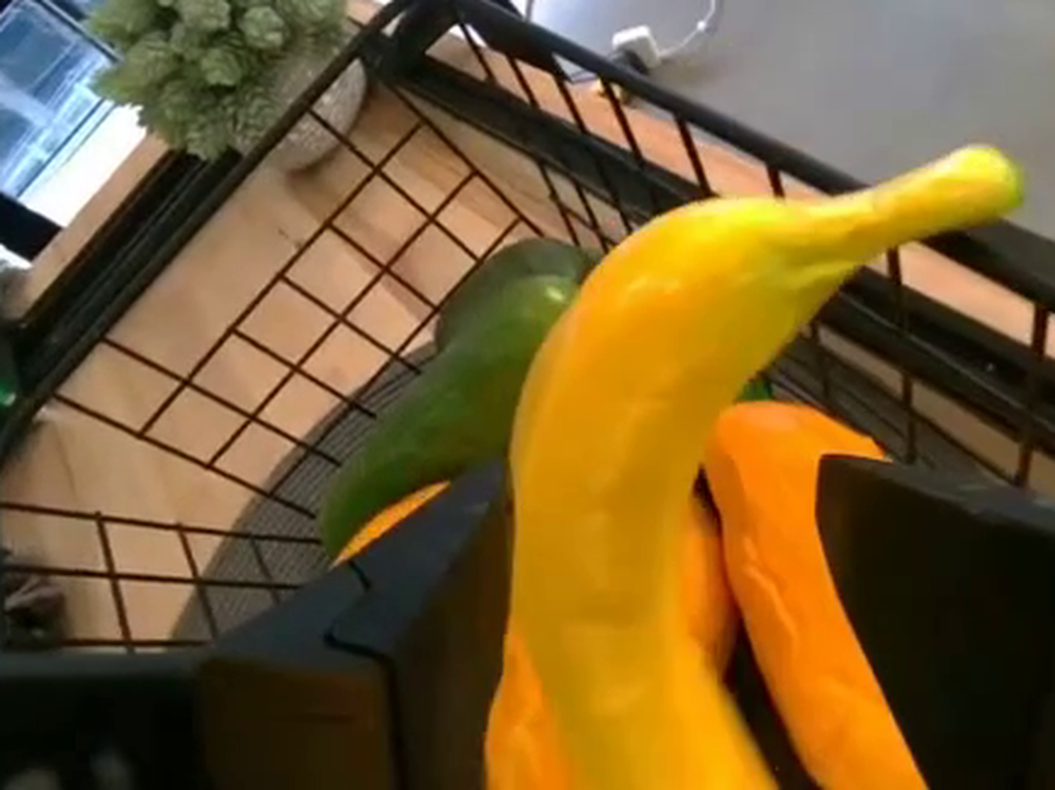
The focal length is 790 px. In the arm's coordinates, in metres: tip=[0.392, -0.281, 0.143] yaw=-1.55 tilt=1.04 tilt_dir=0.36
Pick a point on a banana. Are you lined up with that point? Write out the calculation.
Banana: pixel (655, 404)
Going straight down, the gripper lands at: (891, 682)
Gap right in the picture ~ -0.008 m
Gap up in the picture ~ 0.020 m
Picture right, in the arm's axes = (cos(yaw), sin(yaw)) = (cos(-1.55), sin(-1.55)) = (0.021, -1.000)
Picture up, in the arm's axes = (-sin(yaw), cos(yaw)) = (1.000, 0.021)
Move = gap right * picture right + gap up * picture up = -0.008 * (0.021, -1.000) + 0.020 * (1.000, 0.021) = (0.020, 0.008) m
Target = tip + move = (0.392, -0.281) + (0.020, 0.008) = (0.412, -0.273) m
Length of the move = sqrt(0.020**2 + 0.008**2) = 0.022 m
Lined up (within 0.02 m)? 0.022 >= 0.02, so no
